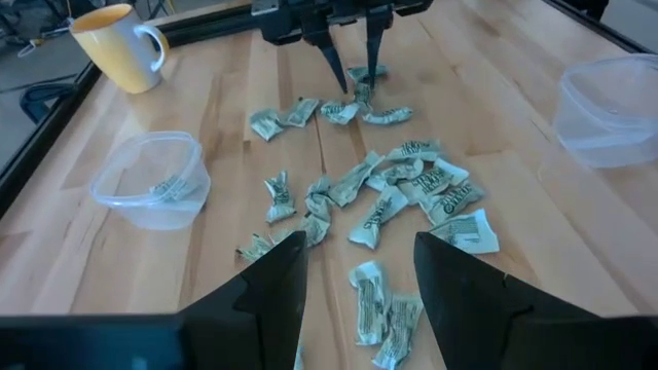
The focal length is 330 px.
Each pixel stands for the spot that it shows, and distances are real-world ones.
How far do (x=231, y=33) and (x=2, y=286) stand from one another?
1.602ft

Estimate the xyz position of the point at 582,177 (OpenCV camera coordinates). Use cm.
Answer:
(20.8, -0.9, 27.4)

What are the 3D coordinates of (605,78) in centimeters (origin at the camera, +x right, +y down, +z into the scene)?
(23.7, -9.5, 28.5)

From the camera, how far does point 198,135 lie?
1.323 feet

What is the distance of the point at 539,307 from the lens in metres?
0.06

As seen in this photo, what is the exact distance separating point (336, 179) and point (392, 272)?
4.27 inches

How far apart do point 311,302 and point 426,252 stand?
0.540 ft

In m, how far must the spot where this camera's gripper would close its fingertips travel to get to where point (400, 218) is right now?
0.17

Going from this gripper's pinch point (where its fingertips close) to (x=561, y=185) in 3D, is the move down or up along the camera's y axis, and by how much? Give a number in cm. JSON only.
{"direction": "up", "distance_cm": 2.2}

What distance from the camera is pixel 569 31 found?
425 millimetres

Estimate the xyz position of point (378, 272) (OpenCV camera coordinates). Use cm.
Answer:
(3.3, 6.0, 23.7)

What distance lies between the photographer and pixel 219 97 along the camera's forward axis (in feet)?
1.49

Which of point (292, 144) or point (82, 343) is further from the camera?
point (292, 144)

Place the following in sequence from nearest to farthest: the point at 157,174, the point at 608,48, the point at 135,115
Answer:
the point at 157,174, the point at 608,48, the point at 135,115

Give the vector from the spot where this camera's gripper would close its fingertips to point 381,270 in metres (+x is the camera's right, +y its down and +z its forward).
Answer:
(0.026, 0.040, 0.130)

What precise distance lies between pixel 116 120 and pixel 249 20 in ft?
0.94

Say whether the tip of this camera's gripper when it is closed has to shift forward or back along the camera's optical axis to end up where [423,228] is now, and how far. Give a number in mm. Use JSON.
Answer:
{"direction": "forward", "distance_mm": 156}

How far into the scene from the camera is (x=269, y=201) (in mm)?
311

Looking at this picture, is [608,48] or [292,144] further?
[608,48]

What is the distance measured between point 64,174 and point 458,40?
531 millimetres

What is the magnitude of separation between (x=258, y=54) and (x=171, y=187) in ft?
1.08

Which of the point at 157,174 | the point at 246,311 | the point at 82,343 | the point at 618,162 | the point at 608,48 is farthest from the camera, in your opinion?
the point at 608,48

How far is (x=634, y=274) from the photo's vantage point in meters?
0.22

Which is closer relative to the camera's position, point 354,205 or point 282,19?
point 354,205

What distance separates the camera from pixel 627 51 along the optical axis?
380mm

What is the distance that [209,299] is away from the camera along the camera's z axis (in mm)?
63

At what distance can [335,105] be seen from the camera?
38.1cm
